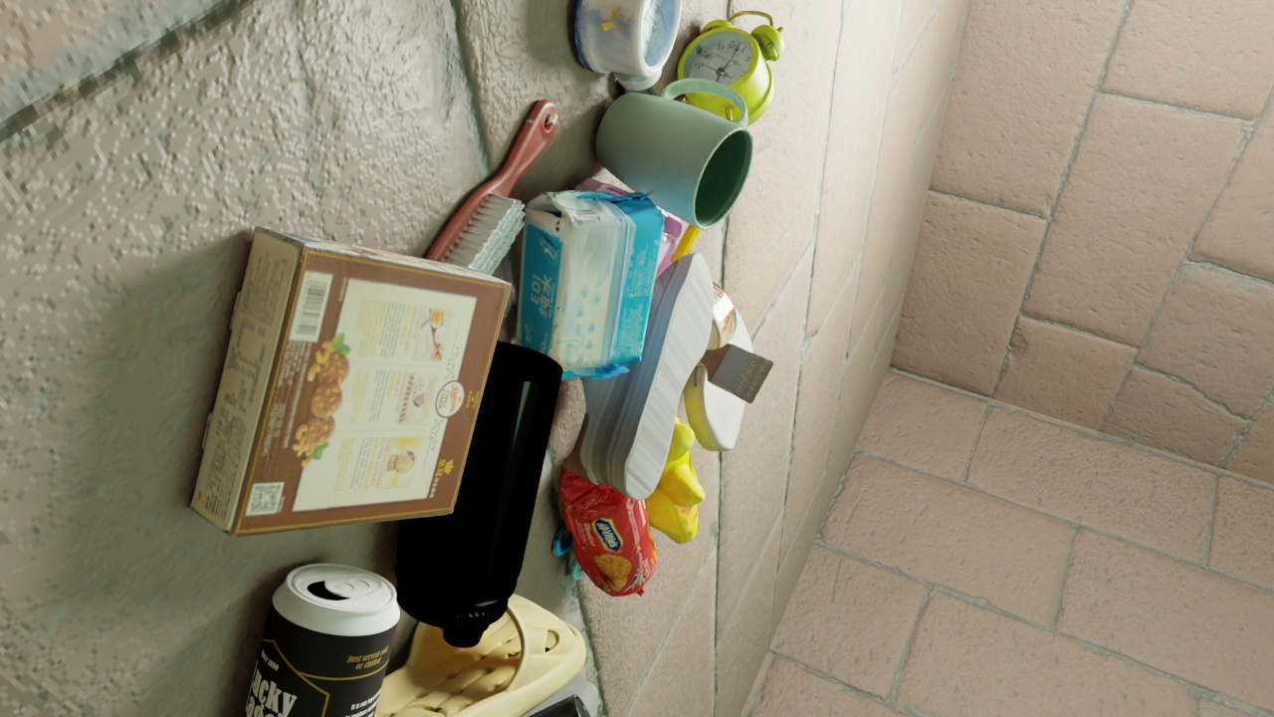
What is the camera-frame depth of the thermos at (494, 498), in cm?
61.2
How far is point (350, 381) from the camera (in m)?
0.462
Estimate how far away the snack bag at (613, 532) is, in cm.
88.3
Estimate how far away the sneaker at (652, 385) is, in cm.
79.3
